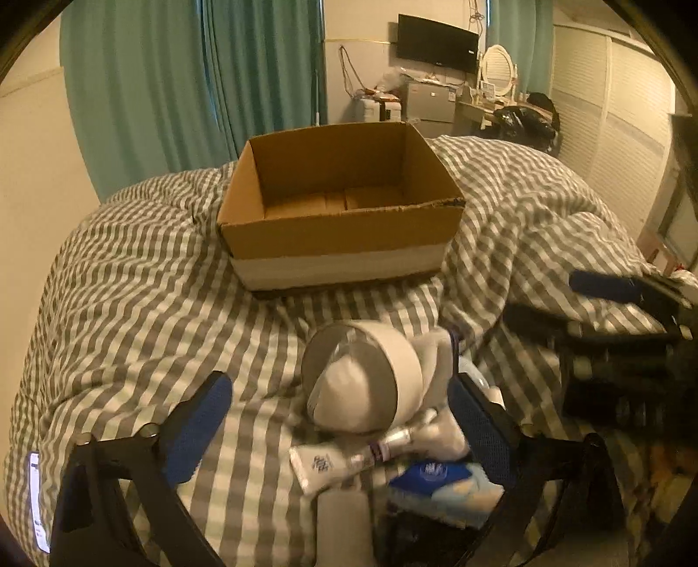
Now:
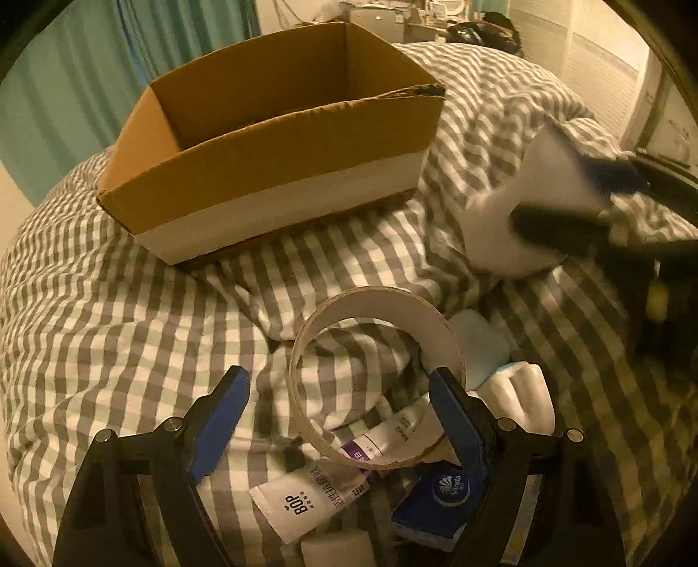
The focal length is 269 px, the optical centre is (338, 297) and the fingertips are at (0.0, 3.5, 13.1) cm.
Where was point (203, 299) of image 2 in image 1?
[270, 321]
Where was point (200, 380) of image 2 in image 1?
[264, 375]
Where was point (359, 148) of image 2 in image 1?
[403, 237]
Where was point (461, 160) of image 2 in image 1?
[474, 249]
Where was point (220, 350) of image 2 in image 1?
[282, 359]
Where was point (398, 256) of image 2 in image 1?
[418, 316]
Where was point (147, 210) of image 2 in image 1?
[254, 246]
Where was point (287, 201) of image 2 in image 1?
[349, 265]
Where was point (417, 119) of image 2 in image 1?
[444, 222]
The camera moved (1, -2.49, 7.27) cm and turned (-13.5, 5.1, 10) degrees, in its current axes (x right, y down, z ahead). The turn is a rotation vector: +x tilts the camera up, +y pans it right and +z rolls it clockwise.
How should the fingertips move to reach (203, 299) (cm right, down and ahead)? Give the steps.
Match in image 1: (270, 321)
Lens distortion: too large to triangulate
Depth by eye ≈ 18.5 cm
Right of the camera ≈ -10.2 cm
Down from the camera ≈ 0.1 cm
Offset = (right, down, depth) - fingertips = (-10.2, 0.1, 18.5) - (0.0, 3.5, 13.1) = (-10.2, -3.4, 5.4) cm
Between the fingers? no
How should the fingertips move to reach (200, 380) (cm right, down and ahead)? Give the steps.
Match in image 1: (264, 375)
Lens distortion: too large to triangulate
Depth by eye ≈ 13.9 cm
Right of the camera ≈ -8.2 cm
Down from the camera ≈ 4.9 cm
Offset = (right, down, depth) - fingertips = (-8.2, 4.9, 13.9) - (0.0, 3.5, 13.1) = (-8.2, 1.4, 0.8) cm
Between the fingers? no
